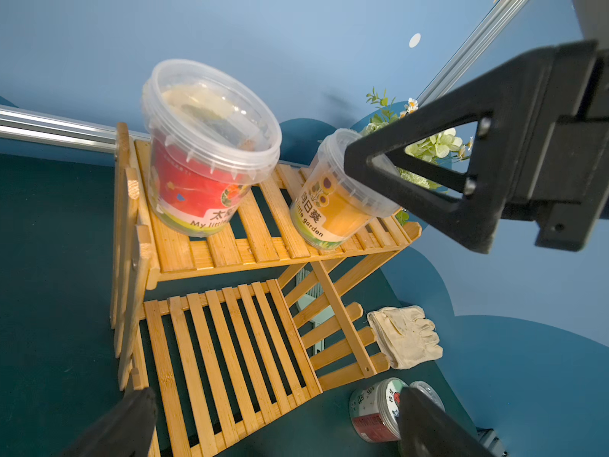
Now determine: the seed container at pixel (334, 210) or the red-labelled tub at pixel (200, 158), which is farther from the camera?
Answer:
The seed container.
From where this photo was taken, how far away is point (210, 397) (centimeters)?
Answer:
32.9 cm.
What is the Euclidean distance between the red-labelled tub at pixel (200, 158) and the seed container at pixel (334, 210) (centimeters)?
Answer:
9.6 cm.
